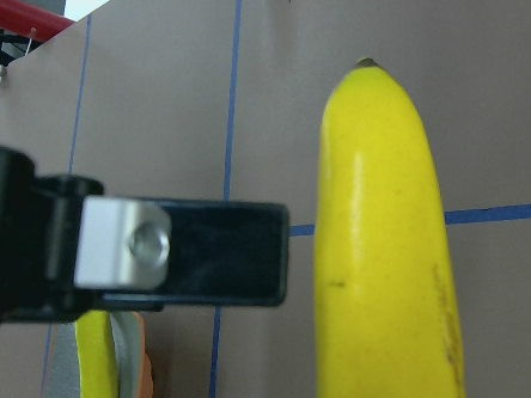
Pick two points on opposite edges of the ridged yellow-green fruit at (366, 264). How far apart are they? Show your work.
Real size ≈ 3.8 cm
Edges: (315, 266), (450, 263)
Size in the image = √((450 − 315)² + (266 − 263)²) = 135 px
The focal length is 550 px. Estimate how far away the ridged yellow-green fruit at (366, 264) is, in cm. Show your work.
Distance = focal length × real size / size in the image = 550 × 3.8 / 135 = 15.5 cm
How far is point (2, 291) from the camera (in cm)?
7.3
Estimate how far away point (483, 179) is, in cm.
40.9
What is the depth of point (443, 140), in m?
0.438
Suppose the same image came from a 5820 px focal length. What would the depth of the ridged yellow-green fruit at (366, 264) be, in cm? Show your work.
Distance = focal length × real size / size in the image = 5820 × 3.8 / 135 = 163.8 cm
